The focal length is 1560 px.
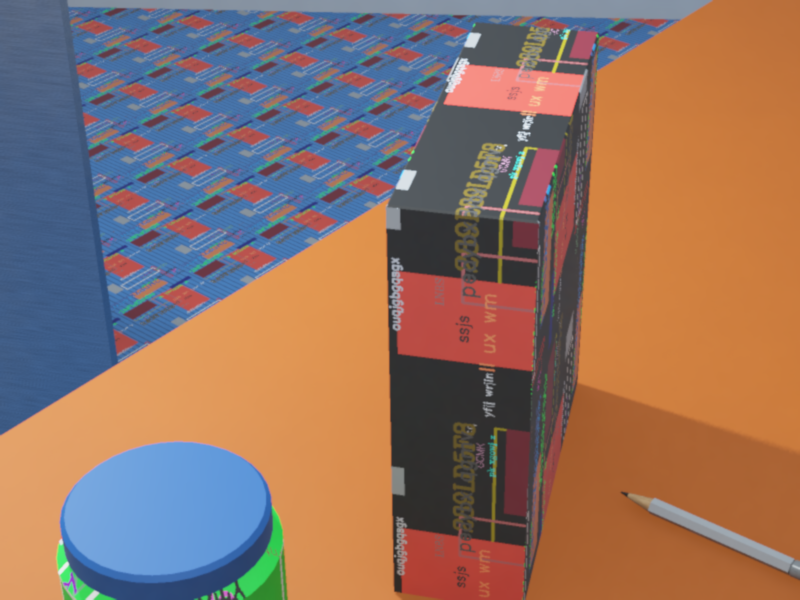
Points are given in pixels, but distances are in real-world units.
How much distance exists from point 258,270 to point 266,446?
174.7 centimetres

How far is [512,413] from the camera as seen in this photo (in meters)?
0.653

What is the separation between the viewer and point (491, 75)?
2.319 feet

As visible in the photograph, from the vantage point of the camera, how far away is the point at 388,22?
3.376m

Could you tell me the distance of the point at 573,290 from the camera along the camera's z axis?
77.3 cm

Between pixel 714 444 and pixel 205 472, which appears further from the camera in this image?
pixel 714 444

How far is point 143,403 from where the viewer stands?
85.1cm

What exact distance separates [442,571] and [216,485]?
14.6 cm

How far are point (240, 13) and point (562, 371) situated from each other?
2.776m

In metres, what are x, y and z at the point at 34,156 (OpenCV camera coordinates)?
(-0.332, -0.130, 1.415)

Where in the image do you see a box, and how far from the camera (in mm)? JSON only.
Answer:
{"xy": [488, 309], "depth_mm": 627}

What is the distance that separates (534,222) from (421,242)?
0.154ft

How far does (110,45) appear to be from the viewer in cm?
329.5

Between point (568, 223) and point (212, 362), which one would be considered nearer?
point (568, 223)

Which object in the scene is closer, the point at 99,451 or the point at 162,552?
the point at 162,552

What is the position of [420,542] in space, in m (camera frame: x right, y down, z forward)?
(0.009, 0.110, 0.706)

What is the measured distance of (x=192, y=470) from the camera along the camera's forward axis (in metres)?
0.619

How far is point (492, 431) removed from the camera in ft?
2.168
